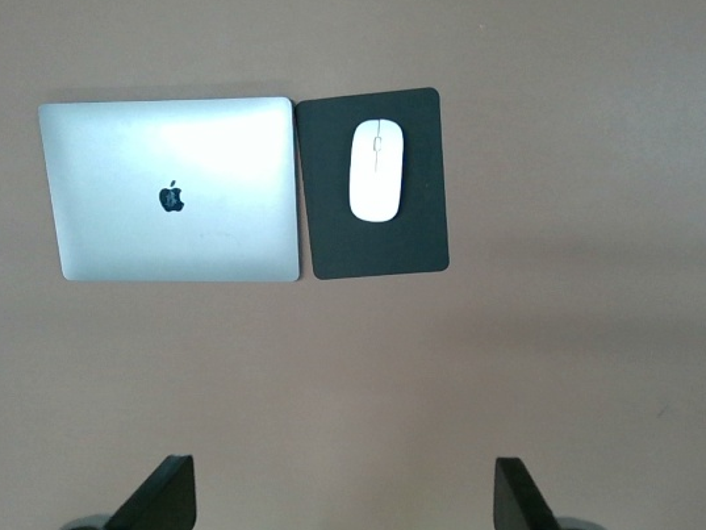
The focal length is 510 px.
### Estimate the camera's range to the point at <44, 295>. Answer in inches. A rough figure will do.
26 in

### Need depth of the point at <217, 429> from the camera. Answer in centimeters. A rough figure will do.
68 cm

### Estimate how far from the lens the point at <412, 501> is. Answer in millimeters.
664 mm

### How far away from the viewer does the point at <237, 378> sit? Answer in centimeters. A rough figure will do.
66 cm

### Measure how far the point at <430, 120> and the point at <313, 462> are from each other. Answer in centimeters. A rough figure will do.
46 cm

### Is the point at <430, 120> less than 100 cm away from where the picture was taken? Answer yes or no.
Yes

